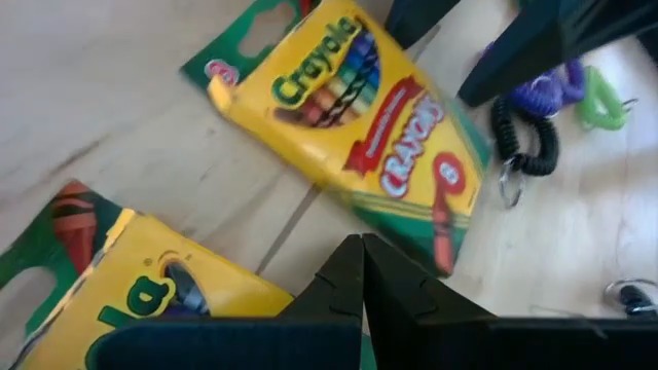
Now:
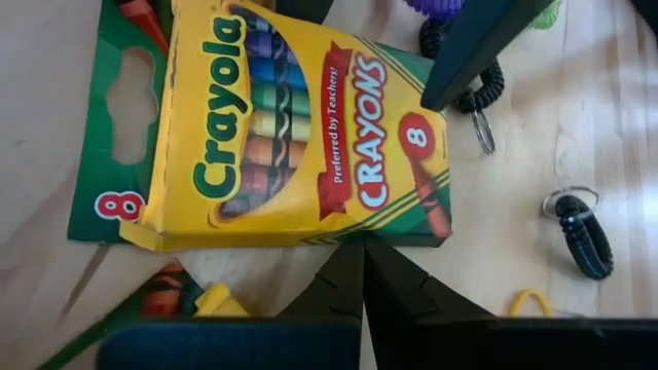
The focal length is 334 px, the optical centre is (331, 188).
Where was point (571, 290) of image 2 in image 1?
hidden
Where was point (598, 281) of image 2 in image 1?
hidden
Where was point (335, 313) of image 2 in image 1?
on the gripper
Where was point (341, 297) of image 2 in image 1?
on the gripper
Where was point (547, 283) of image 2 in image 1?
hidden
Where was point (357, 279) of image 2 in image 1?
on the gripper
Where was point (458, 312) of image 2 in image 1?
on the gripper
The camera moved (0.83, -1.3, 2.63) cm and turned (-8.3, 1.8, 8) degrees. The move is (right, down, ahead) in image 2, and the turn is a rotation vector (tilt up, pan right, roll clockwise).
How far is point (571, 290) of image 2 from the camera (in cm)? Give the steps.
Match in image 1: hidden, so can't triangulate
Estimated depth ≈ 13.3 cm
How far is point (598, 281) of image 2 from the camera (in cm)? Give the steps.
Match in image 1: hidden, so can't triangulate
Estimated depth ≈ 14.4 cm
